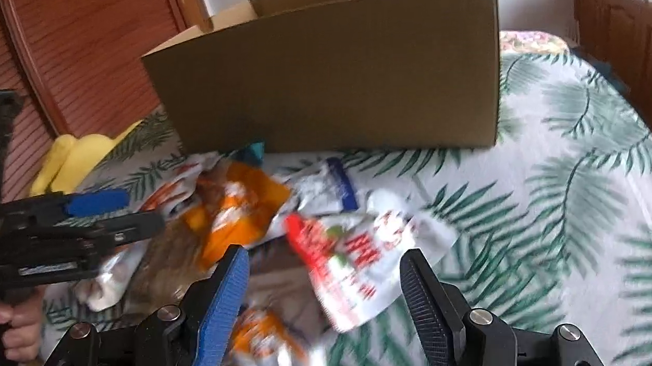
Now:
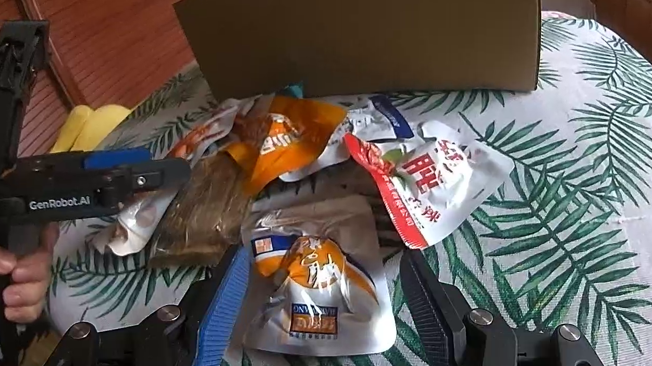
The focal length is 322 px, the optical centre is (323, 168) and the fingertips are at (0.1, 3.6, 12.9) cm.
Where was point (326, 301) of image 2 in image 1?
out of view
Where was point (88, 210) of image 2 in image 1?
[72, 274]
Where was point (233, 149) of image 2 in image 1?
[193, 216]
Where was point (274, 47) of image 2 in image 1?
[237, 105]
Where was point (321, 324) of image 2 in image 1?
out of view
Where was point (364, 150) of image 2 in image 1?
[306, 230]
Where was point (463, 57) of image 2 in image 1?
[419, 116]
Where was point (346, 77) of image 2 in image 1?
[308, 134]
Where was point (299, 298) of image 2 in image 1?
[243, 365]
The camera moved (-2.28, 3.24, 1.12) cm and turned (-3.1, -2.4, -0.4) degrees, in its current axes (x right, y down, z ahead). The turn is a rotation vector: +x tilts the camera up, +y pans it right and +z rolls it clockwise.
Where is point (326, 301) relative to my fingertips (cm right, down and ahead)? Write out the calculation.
Same point in image 1: out of view, so can't triangulate
Estimated depth ≈ 12.1 cm
Right of the camera ≈ 0.1 cm
Down from the camera ≈ 5.3 cm
Offset = (right, down, depth) − fingertips = (0.1, 5.3, 12.1) − (0.1, 3.6, 12.9) = (0.0, 1.7, -0.8) cm
Between the fingers? maybe
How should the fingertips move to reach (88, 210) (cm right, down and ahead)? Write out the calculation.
Same point in image 1: (72, 274)
Lens distortion: too large to triangulate
Estimated depth ≈ 12.4 cm
Right of the camera ≈ -11.3 cm
Down from the camera ≈ 2.0 cm
Offset = (right, down, depth) − fingertips = (-11.3, 2.0, 12.4) − (0.1, 3.6, 12.9) = (-11.4, -1.6, -0.5) cm
Between the fingers? no
